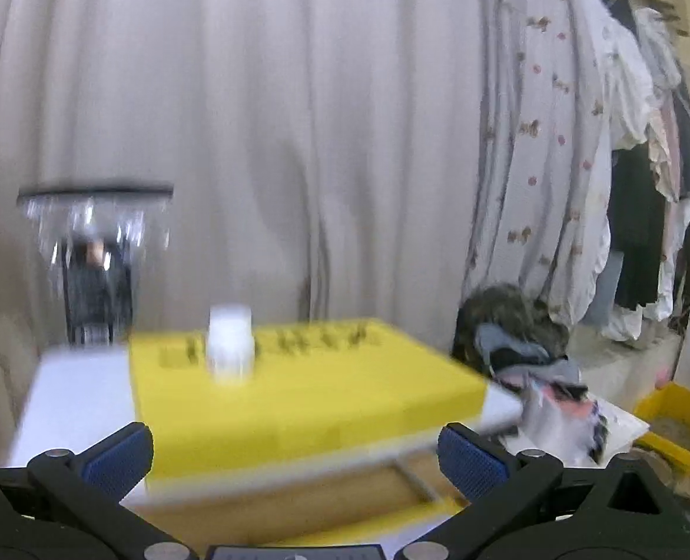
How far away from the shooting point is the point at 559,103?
991mm

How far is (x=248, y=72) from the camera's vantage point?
80.8cm

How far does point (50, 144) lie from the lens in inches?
25.95

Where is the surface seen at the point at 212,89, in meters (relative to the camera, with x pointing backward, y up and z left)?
(-0.778, 0.381, 0.249)

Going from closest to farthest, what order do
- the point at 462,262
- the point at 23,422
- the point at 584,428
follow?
the point at 23,422
the point at 584,428
the point at 462,262

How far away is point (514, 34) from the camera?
38.66 inches

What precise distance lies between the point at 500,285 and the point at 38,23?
122.6 centimetres

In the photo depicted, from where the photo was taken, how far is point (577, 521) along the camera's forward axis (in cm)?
6.1

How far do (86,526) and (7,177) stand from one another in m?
0.818

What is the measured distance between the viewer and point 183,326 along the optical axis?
0.859m

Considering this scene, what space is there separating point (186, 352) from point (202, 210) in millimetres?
513

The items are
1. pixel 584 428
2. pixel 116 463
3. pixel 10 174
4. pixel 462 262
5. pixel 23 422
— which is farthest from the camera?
pixel 462 262

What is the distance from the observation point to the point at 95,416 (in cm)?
31.1

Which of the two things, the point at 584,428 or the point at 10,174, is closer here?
the point at 10,174

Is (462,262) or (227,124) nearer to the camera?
(227,124)

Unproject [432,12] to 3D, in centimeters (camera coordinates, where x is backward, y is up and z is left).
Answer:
(-93.3, 66.7, -23.3)

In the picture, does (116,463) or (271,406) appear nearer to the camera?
(116,463)

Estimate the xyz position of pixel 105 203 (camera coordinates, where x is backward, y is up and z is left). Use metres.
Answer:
(-0.701, 0.147, 0.427)

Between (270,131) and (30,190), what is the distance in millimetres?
480

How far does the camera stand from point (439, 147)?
1.006m

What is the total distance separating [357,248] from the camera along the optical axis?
0.967 m

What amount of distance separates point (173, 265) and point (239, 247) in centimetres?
14.4

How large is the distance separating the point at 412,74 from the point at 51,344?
3.173ft
